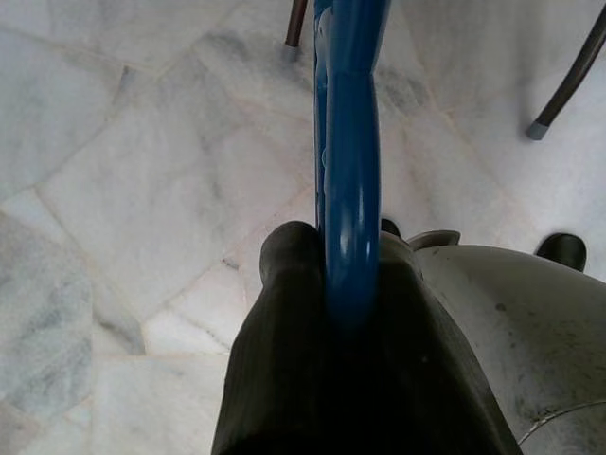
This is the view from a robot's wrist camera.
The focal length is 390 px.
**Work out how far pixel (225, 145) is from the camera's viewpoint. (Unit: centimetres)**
Close to 65.5 cm.

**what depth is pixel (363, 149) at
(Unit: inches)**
Around 2.5 in.

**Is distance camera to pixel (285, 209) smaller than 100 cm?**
yes

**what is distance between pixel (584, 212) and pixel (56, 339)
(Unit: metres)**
Roughly 0.937 m.

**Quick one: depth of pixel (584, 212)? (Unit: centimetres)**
59.8 cm or so.

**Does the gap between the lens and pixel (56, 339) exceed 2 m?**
no

